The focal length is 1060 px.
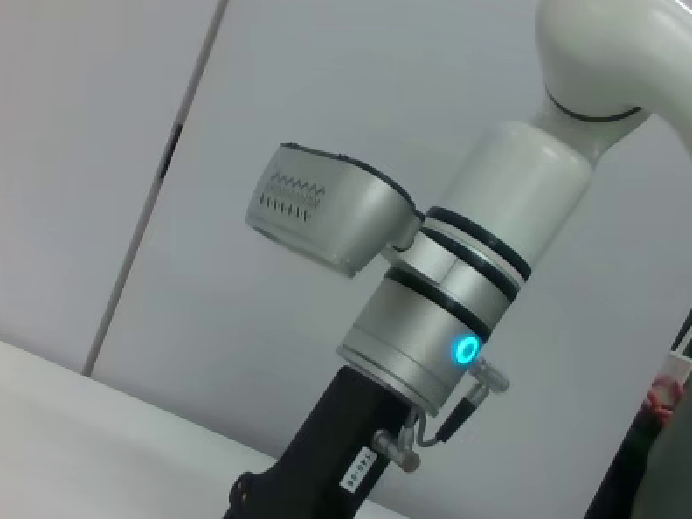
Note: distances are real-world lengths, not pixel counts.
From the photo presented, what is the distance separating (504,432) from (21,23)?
457 mm

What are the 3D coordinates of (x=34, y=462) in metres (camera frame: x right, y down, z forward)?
(-0.188, 0.122, 0.631)

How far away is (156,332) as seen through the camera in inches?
31.17

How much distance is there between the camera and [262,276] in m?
0.781

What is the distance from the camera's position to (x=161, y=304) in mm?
788

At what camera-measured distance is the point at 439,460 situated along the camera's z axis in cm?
79.8

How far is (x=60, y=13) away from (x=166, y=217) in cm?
16.0

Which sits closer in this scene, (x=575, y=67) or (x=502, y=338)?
(x=575, y=67)

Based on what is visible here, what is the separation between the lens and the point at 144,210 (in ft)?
2.544

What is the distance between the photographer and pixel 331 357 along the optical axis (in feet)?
2.591

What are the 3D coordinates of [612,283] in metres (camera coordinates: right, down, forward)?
(0.189, 0.018, 0.771)

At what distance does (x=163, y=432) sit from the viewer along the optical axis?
747 mm

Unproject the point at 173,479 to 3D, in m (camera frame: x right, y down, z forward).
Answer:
(-0.112, 0.144, 0.685)

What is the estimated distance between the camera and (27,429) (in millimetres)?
667

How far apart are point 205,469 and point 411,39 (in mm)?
328

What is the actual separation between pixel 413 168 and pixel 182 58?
18.0 centimetres

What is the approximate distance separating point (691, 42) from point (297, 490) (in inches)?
10.14

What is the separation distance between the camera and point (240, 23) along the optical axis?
75.0cm

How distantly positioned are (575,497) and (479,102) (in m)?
0.301

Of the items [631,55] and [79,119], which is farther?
[79,119]
